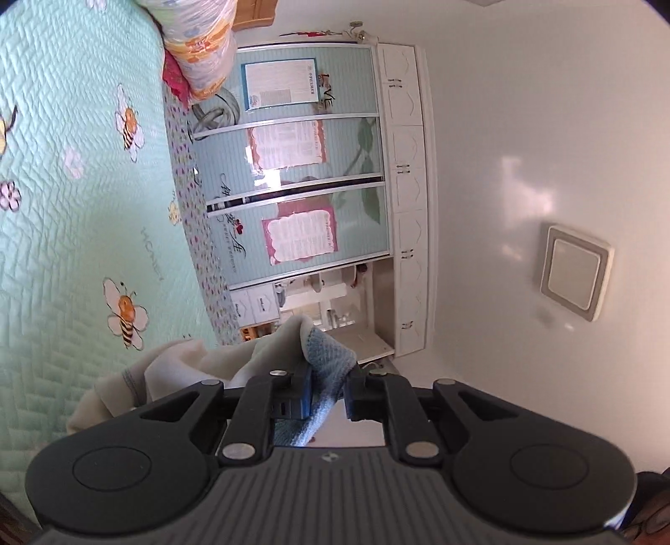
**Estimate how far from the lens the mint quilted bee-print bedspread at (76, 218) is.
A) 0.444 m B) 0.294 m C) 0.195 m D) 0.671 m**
B)

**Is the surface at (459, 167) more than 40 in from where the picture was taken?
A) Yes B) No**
A)

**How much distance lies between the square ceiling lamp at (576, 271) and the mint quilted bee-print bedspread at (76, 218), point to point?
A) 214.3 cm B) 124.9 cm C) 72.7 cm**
A)

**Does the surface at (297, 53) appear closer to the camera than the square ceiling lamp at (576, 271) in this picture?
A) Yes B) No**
B)

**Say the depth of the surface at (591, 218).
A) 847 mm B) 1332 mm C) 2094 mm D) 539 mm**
B)

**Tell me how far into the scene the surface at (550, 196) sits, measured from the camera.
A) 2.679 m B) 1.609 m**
B)

